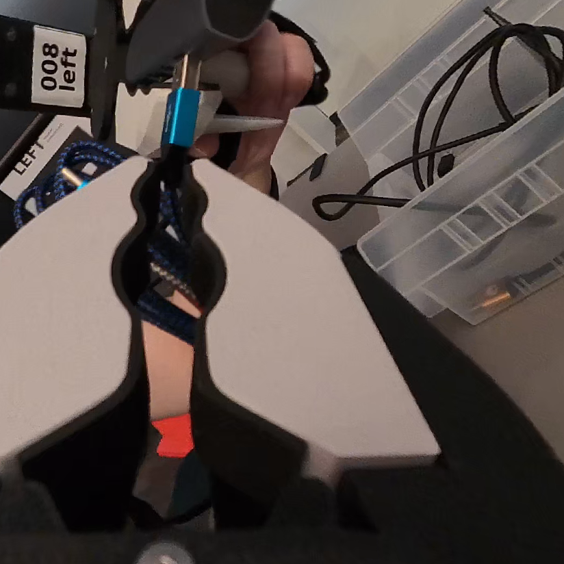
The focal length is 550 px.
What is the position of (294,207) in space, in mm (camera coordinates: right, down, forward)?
(12, -102, 713)

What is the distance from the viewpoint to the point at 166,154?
0.436 feet

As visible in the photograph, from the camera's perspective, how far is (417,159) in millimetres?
472

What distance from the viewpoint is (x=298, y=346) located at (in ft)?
0.272

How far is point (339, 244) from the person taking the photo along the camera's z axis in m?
0.568

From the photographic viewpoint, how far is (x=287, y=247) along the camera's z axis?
0.328 feet

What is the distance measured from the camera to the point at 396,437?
0.074 metres

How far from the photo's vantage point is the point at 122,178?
0.110 m

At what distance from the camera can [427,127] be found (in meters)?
0.489

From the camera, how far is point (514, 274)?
14.02 inches

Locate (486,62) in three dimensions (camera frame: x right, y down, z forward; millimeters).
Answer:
(160, -182, 460)
